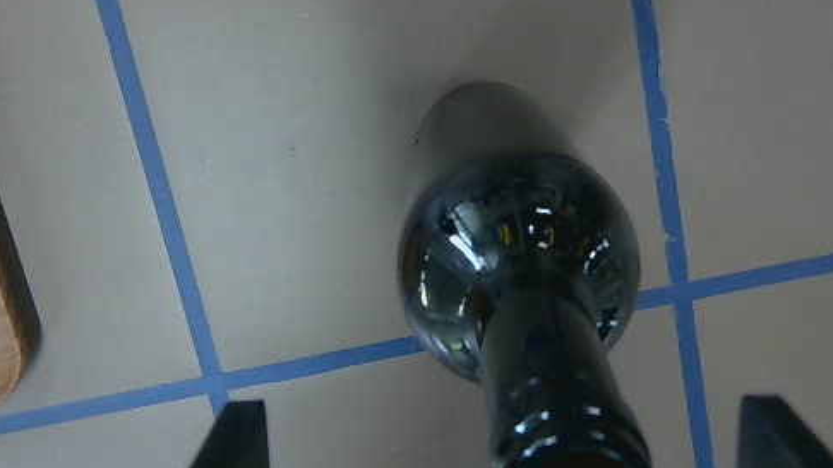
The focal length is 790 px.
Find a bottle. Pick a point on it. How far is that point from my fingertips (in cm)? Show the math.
Where the fingertips would meet: pixel (498, 420), depth ~ 16.0 cm
Bottle: pixel (518, 264), depth ~ 20.9 cm
Forward = object depth - fingertip depth = 20.9 - 16.0 = 4.9 cm
Right of the fingertips ~ 0.9 cm
Down from the fingertips ~ -2.3 cm
Distance = sqrt(forward**2 + right**2 + down**2) = sqrt(4.9**2 + 0.9**2 + (-2.3)**2) = 5.5 cm
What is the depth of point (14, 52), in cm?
37.0
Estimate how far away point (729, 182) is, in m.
0.387
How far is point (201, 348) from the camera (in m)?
0.404
